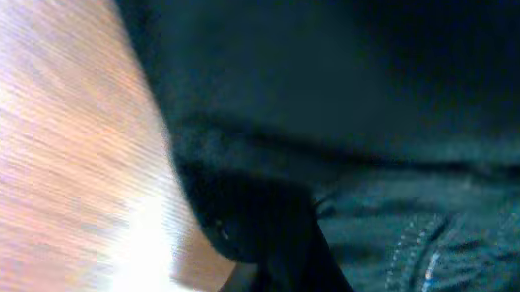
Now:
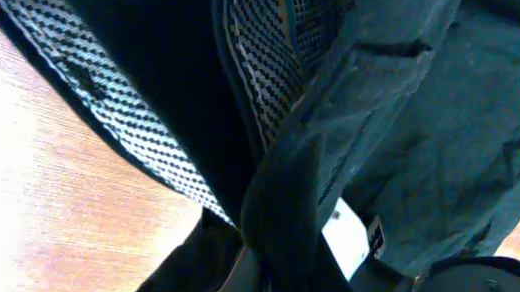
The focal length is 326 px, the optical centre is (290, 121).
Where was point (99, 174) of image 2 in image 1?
[12, 214]
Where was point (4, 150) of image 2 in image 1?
out of view
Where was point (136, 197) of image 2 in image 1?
[95, 263]
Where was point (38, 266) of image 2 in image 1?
out of view
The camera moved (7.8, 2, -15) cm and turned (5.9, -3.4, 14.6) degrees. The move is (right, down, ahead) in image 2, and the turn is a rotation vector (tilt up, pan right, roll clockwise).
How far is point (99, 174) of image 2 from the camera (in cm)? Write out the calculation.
Match in image 1: (12, 214)
Lens distortion: small
Without the rotation = (12, 214) rotated by (-5.9, 3.4, -14.6) degrees = (68, 312)
Disparity in y = 312 - 174 = 138 px
Pixels from centre = 312 - 121 = 191 px
Depth = (focal length * move down - pixels from centre * move ahead) / disparity = (326 * 2 - 191 * (-15)) / 138 = (652 - (-2865)) / 138 = 3517 / 138 = 25.5 cm
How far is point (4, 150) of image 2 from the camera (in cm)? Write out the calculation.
Match in image 1: out of view, so can't triangulate
Depth ≈ 22.8 cm
